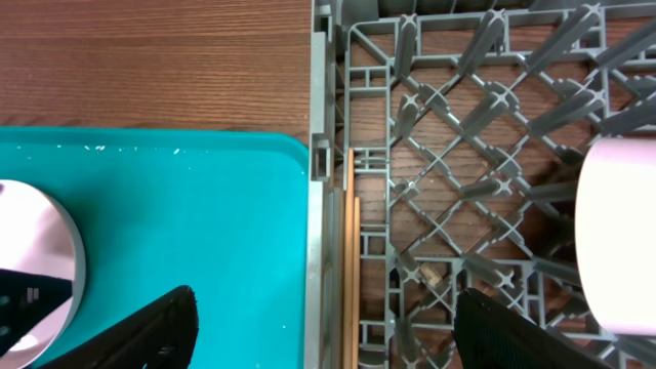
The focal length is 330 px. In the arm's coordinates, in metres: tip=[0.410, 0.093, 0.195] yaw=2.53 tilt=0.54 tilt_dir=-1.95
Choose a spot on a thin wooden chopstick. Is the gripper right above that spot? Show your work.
Thin wooden chopstick: pixel (346, 328)
Where the gripper would land: (355, 247)
Offset right in the picture: about -0.006 m
Offset up in the picture: about -0.063 m
Picture right, in the arm's axes = (cos(yaw), sin(yaw)) = (cos(2.53), sin(2.53)) = (-0.819, 0.574)
Picture up, in the arm's axes = (-sin(yaw), cos(yaw)) = (-0.574, -0.819)
Move = offset right * picture right + offset up * picture up = -0.006 * (-0.819, 0.574) + (-0.063) * (-0.574, -0.819) = (0.041, 0.048) m
Goal = tip + move = (0.410, 0.093) + (0.041, 0.048) = (0.451, 0.141) m
Distance to move = sqrt(0.041^2 + 0.048^2) = 0.063 m
Lined up (within 0.02 m)? 0.063 >= 0.02, so no
